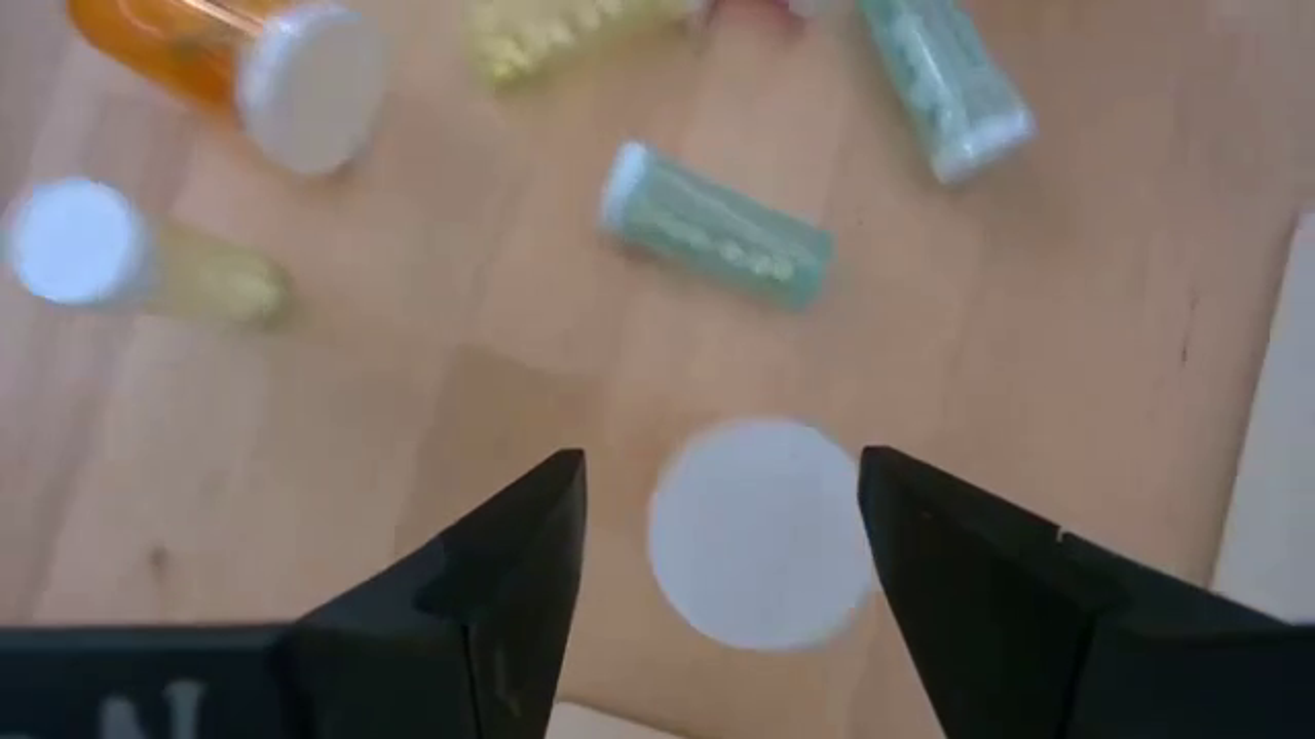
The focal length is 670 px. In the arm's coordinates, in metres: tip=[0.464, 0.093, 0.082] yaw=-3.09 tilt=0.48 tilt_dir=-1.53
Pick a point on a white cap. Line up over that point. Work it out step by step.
White cap: pixel (755, 536)
Spot straight below the gripper: (708, 476)
Offset right in the image ~ 0.008 m
Offset up in the image ~ -0.011 m
Image right, in the arm's axes = (cos(yaw), sin(yaw)) = (cos(-3.09), sin(-3.09)) = (-0.999, -0.052)
Image up, in the arm's axes = (-sin(yaw), cos(yaw)) = (0.052, -0.999)
Move = offset right * image right + offset up * image up = 0.008 * (-0.999, -0.052) + (-0.011) * (0.052, -0.999) = (-0.009, 0.011) m
Target = tip + move = (0.464, 0.093) + (-0.009, 0.011) = (0.455, 0.104) m
Length of the move = sqrt((-0.009)**2 + 0.011**2) = 0.014 m
Already lined up (within 0.02 m)? 0.014 < 0.02, so yes
